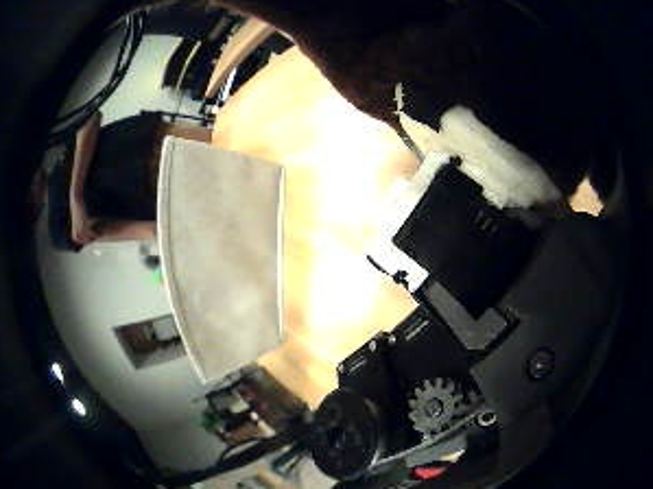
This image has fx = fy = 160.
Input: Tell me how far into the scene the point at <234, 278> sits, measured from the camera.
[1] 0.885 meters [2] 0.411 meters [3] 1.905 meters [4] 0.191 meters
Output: 4
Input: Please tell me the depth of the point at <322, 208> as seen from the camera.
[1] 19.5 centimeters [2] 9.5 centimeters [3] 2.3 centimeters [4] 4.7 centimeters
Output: 1
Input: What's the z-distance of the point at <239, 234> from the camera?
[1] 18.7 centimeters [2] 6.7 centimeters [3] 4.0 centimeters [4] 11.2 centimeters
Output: 1
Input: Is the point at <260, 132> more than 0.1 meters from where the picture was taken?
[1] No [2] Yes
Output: 2
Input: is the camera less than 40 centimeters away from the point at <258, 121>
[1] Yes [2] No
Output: 1
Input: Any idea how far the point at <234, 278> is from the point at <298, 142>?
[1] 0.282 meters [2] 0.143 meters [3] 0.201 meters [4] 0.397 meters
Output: 3
